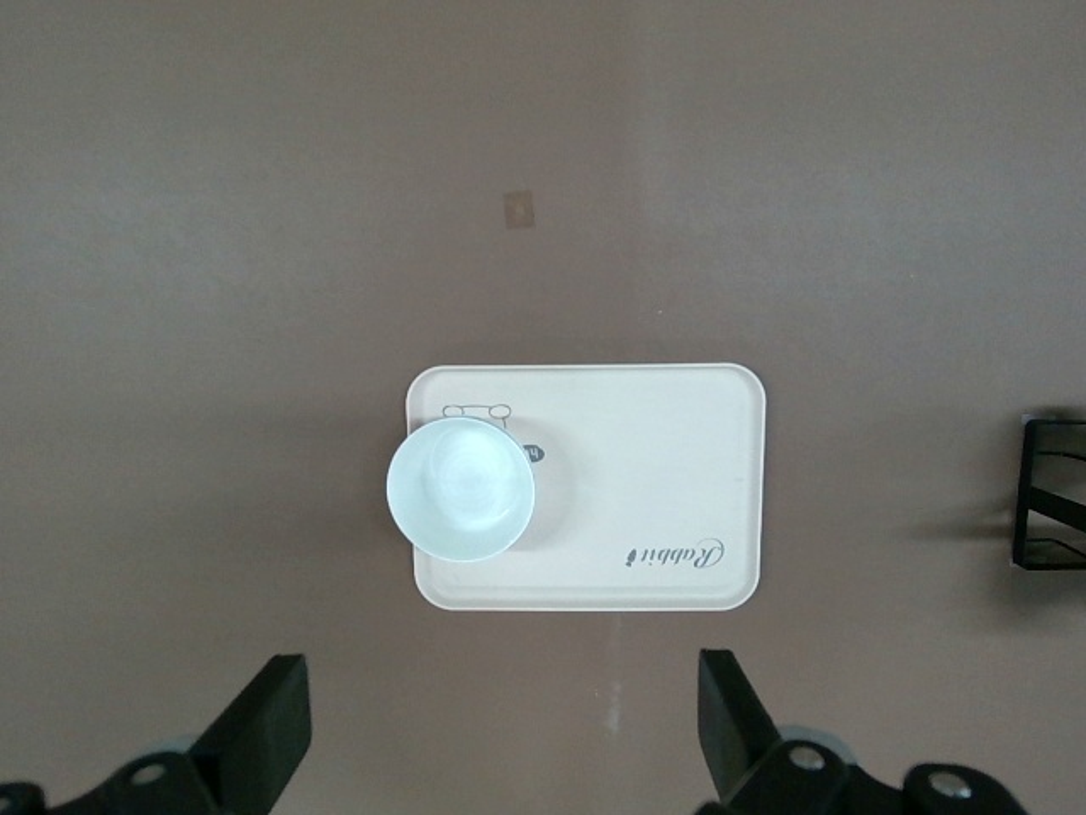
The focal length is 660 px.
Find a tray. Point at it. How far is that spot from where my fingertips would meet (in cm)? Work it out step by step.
Where the fingertips would meet: pixel (507, 663), depth ≈ 16.4 cm
Tray: pixel (642, 450), depth ≈ 57.1 cm
Ahead = object depth − fingertip depth = 57.1 − 16.4 = 40.7 cm
Right of the fingertips ≈ 9.2 cm
Down from the fingertips ≈ -3.1 cm
Straight-line distance = √(ahead² + right² + down²) = √(40.7² + 9.2² + (-3.1)²) = 41.8 cm
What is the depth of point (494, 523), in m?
0.563
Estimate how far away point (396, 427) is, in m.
0.578
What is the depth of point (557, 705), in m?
0.612
